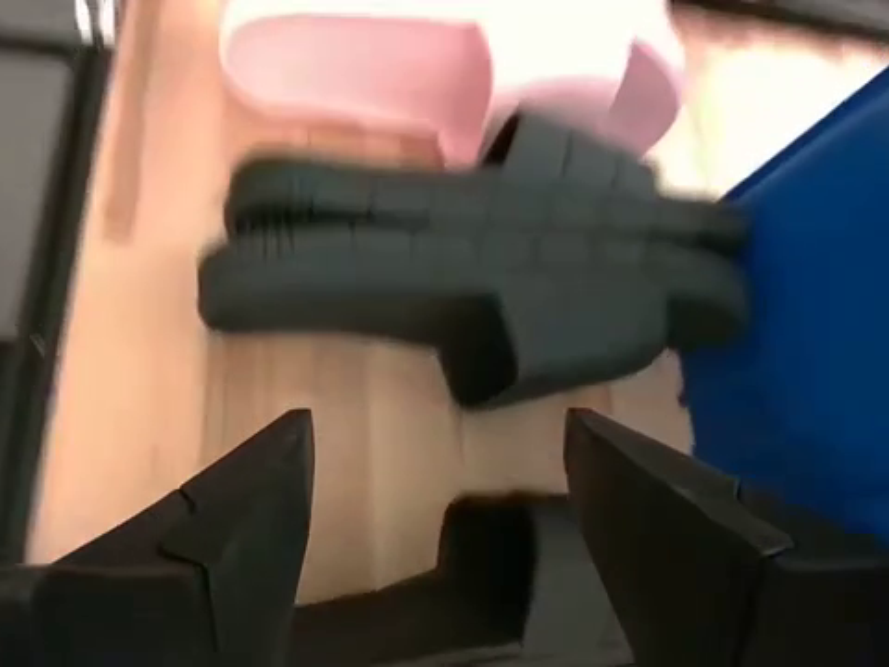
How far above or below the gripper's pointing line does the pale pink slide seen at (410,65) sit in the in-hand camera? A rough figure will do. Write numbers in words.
up seven centimetres

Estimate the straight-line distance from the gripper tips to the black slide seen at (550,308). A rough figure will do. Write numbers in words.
fourteen centimetres

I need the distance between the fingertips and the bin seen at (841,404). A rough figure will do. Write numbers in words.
twenty-one centimetres

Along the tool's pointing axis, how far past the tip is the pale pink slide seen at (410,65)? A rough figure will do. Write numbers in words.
twenty-four centimetres

